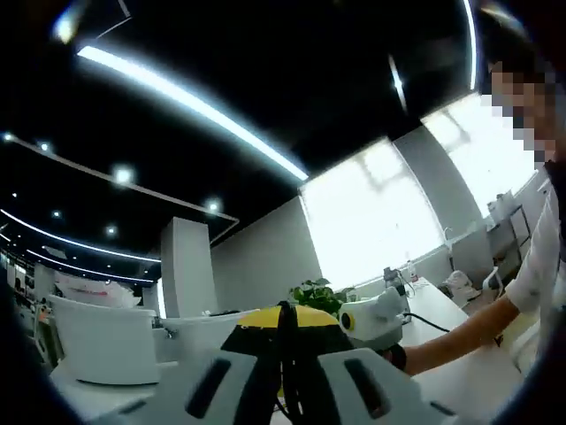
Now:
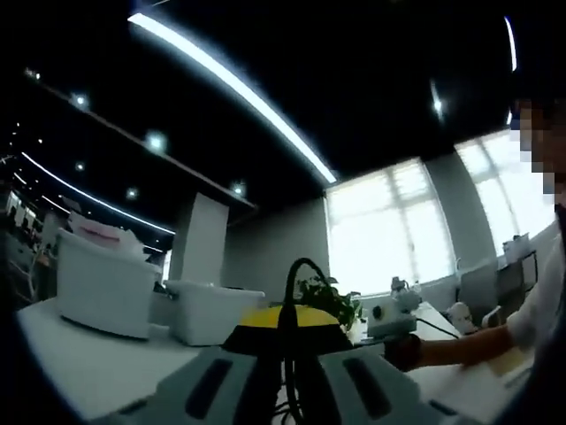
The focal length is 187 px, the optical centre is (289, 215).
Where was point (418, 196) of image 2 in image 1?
[393, 175]
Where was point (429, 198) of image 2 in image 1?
[404, 176]
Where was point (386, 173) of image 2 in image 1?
[357, 159]
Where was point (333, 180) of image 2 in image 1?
[305, 177]
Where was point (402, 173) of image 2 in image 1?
[373, 156]
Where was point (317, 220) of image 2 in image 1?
[297, 220]
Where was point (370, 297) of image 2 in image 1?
[367, 283]
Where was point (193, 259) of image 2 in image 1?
[184, 285]
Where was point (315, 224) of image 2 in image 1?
[296, 224]
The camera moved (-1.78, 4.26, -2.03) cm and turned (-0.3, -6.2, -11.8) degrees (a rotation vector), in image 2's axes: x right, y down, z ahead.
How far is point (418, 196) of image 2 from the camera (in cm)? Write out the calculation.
Match in image 1: (393, 175)
Lens distortion: too large to triangulate
Depth by eye ≈ 222.3 cm
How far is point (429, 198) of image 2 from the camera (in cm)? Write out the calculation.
Match in image 1: (404, 176)
Lens distortion: too large to triangulate
Depth by eye ≈ 210.2 cm
